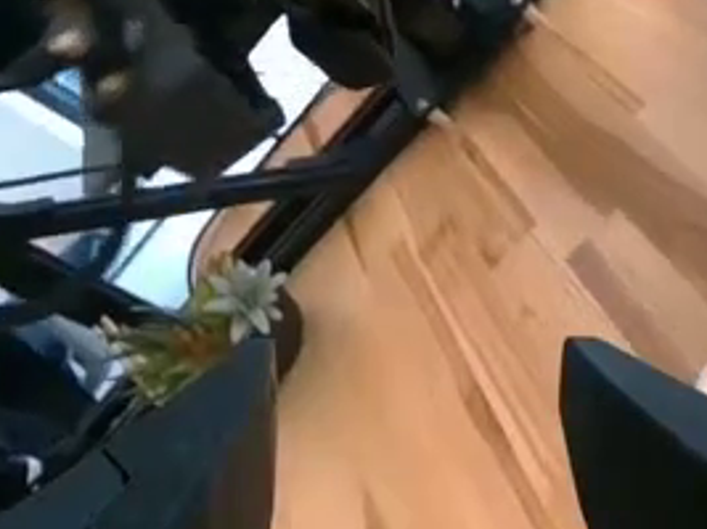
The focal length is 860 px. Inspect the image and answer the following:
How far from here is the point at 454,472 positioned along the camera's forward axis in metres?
0.51

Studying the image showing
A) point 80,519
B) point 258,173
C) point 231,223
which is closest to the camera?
point 80,519

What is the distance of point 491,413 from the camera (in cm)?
50.9

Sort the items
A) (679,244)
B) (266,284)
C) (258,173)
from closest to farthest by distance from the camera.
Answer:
(679,244) → (266,284) → (258,173)

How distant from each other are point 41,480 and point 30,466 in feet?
0.06

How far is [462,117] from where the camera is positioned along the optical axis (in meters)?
0.67

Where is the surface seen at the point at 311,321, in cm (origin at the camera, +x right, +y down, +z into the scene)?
(-3.4, 4.5, 69.8)

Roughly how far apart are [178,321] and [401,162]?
0.22 meters

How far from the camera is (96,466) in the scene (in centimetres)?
7.2

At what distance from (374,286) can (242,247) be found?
187 millimetres

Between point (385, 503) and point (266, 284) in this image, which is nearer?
point (385, 503)

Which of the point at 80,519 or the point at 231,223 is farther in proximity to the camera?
the point at 231,223

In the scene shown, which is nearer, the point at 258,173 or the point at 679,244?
the point at 679,244

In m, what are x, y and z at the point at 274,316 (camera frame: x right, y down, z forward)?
(-0.057, 0.037, 0.621)

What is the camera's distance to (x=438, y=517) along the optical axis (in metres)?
0.50

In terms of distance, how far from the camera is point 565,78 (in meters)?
0.60

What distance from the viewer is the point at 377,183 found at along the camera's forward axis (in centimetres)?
71.4

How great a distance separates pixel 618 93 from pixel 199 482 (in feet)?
1.74

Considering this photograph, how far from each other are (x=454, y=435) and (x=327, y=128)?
1.288 feet

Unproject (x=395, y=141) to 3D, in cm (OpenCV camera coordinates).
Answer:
(3.5, -10.3, 71.2)

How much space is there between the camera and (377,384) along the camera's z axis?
0.60m

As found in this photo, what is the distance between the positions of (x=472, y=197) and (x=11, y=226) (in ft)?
1.17

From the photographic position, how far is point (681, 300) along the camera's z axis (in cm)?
44.7
